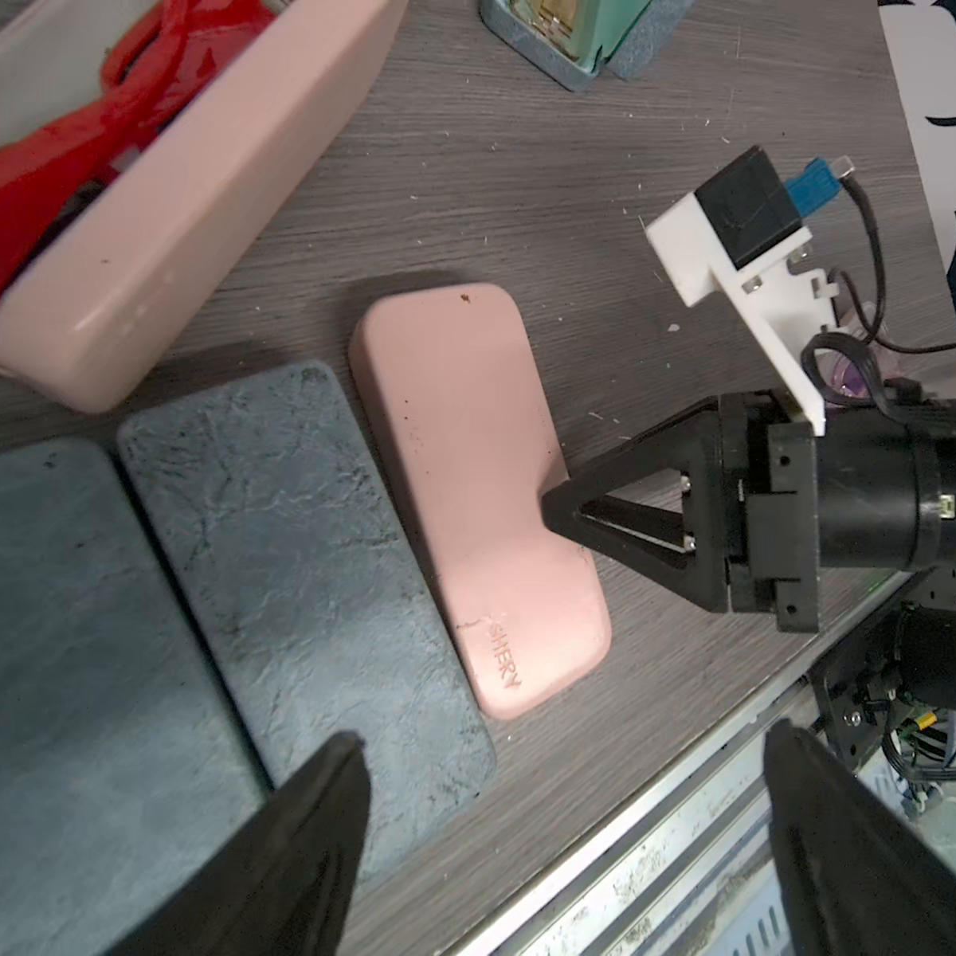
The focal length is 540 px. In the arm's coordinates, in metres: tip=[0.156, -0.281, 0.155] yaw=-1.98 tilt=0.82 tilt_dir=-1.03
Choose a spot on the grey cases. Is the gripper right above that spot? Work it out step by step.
Grey cases: pixel (312, 563)
Spot straight below the gripper: (395, 668)
Error right in the image: about -0.029 m
Error up in the image: about 0.033 m
Image right, in the arm's axes = (cos(yaw), sin(yaw)) = (cos(-1.98), sin(-1.98)) = (-0.398, -0.917)
Image up, in the arm's axes = (-sin(yaw), cos(yaw)) = (0.917, -0.398)
Move = error right * image right + error up * image up = -0.029 * (-0.398, -0.917) + 0.033 * (0.917, -0.398) = (0.042, 0.013) m
Goal = tip + move = (0.156, -0.281) + (0.042, 0.013) = (0.198, -0.268) m
Distance to move = sqrt(0.042^2 + 0.013^2) = 0.044 m
Lined up (within 0.02 m)? 0.044 >= 0.02, so no
